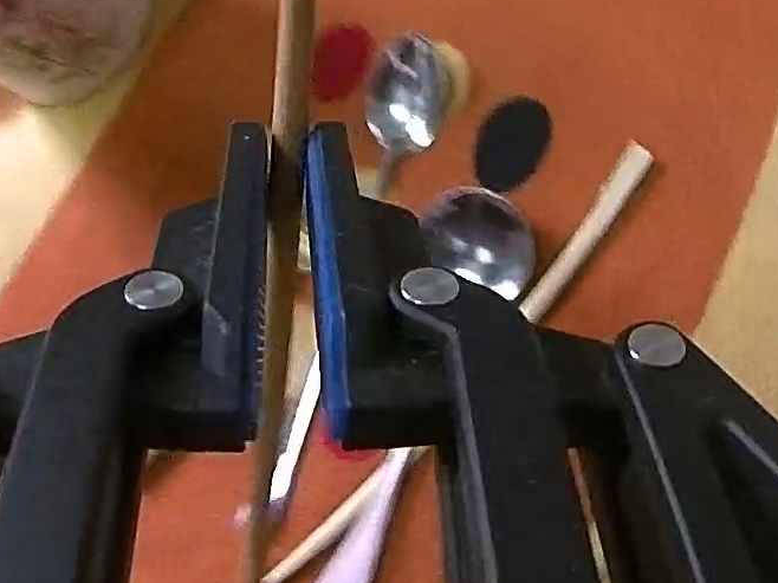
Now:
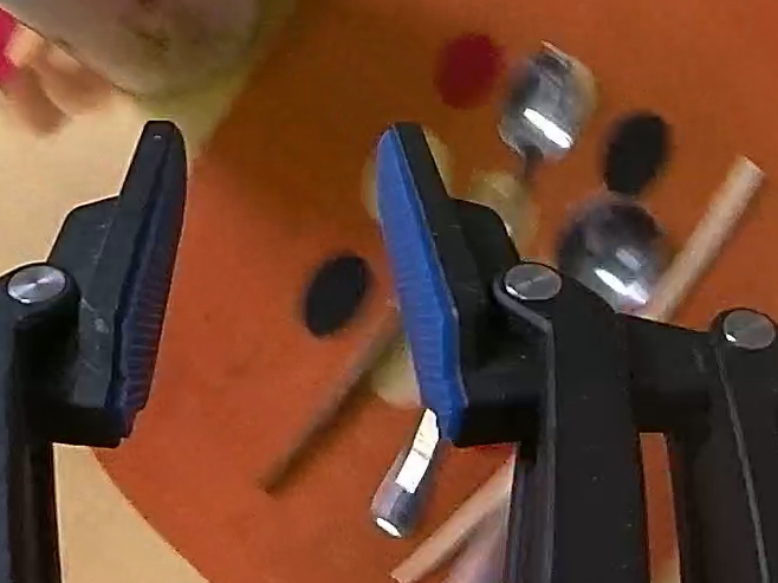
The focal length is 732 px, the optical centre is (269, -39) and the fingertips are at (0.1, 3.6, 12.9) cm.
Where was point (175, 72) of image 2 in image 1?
[63, 80]
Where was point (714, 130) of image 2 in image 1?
[603, 114]
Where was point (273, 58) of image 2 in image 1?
[155, 62]
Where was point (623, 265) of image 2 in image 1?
[482, 261]
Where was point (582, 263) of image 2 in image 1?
[446, 261]
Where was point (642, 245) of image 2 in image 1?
[500, 239]
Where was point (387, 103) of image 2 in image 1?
[260, 101]
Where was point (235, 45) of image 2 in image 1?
[123, 51]
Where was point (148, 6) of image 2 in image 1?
[12, 16]
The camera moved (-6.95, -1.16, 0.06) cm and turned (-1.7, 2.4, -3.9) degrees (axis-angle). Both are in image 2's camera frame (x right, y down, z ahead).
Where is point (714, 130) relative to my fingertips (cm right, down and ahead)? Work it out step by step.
Match in image 1: (603, 114)
Lens distortion: too large to triangulate
Depth by eye ~ 24.3 cm
Right of the camera ~ 17.5 cm
Down from the camera ~ 6.6 cm
From the fingertips = (right, down, depth) - fingertips = (17.5, 6.6, 24.3) - (0.1, 3.6, 12.9) = (17.4, 3.0, 11.4) cm
Between the fingers? no
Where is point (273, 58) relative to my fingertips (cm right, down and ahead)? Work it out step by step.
Match in image 1: (155, 62)
Lens distortion: small
Without the rotation = (155, 62) rotated by (1.7, -2.4, 3.9) degrees = (118, 32)
Shift in x = 118 - 273 = -155 px
Pixels from centre = 118 - 269 = -151 px
Depth = (focal length * move right - pixels from centre * move ahead) / shift = (732 * (-6.95) - (-151) * 0.06) / (-155) = (-5087.4 - (-9.06)) / (-155) = -5078.34 / (-155) = 32.8 cm
Right of the camera = (x - centre x) * depth / focal length = (273 - 269) * 32.8 / 732 = 0.2 cm
Down from the camera = (y - centre y) * depth / focal length = (58 - (-39)) * 32.8 / 732 = 4.3 cm
From the fingertips = (right, down, depth) - fingertips = (0.2, 4.3, 32.8) - (0.1, 3.6, 12.9) = (0.1, 0.7, 19.9) cm
Between the fingers? no
